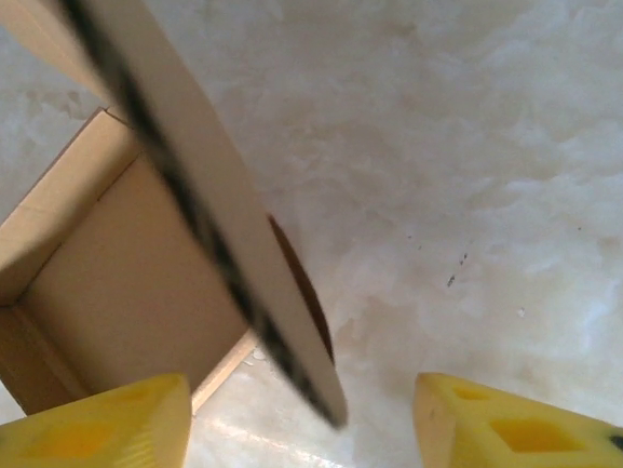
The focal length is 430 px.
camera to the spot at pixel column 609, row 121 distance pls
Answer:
The depth is 23.5 cm.
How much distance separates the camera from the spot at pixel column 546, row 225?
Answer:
It's 23.5 cm away.
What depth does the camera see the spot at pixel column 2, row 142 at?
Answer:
I'd say 30.7 cm.
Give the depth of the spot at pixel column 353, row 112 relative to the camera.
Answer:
The depth is 26.1 cm.
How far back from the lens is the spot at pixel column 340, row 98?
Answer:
Close to 26.4 cm.
